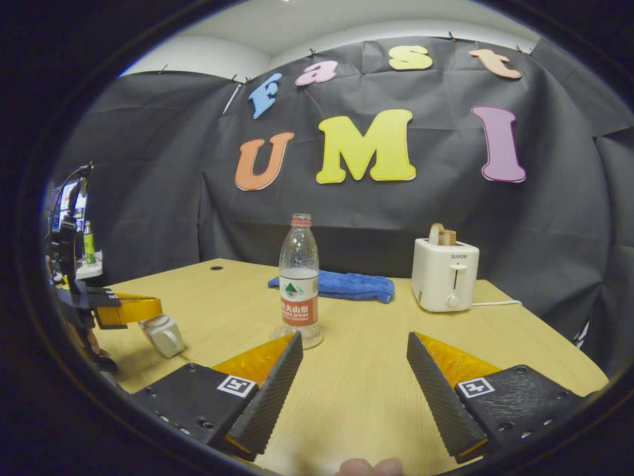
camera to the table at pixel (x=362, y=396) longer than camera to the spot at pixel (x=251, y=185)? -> nope
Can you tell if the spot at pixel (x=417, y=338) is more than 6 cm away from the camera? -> yep
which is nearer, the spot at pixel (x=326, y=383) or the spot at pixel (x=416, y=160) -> the spot at pixel (x=326, y=383)
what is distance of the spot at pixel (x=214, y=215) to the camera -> 109.7 cm
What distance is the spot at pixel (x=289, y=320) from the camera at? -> 31.1 cm
